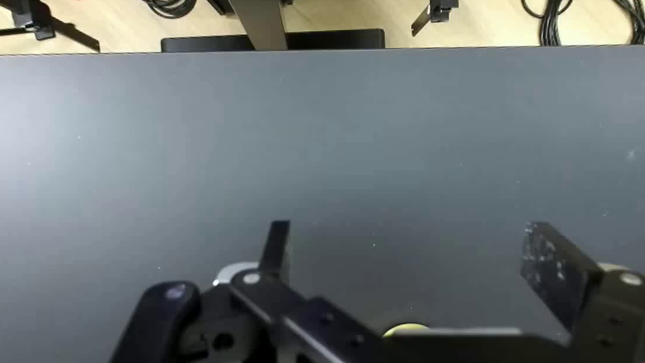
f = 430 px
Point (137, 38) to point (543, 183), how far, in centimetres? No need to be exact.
139 centimetres.
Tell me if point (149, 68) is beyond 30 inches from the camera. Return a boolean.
False
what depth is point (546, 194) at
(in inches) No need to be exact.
19 inches.
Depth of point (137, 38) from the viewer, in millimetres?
1457 millimetres.
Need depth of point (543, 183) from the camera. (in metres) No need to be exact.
0.48 metres.
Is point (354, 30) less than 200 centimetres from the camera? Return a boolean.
True
